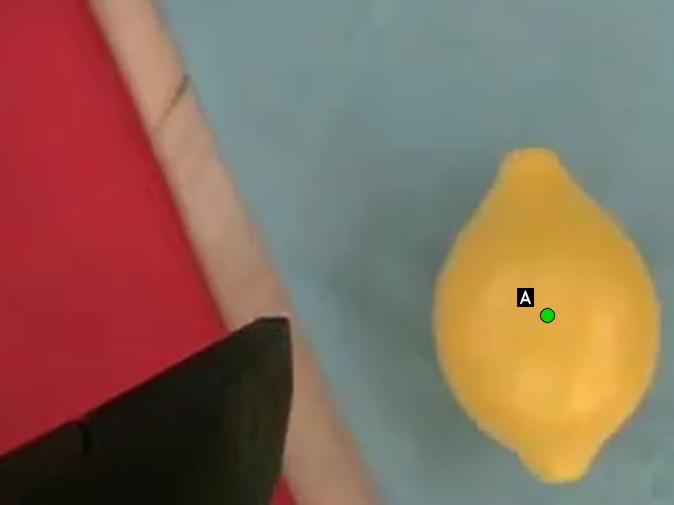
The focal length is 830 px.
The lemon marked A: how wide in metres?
0.046 metres
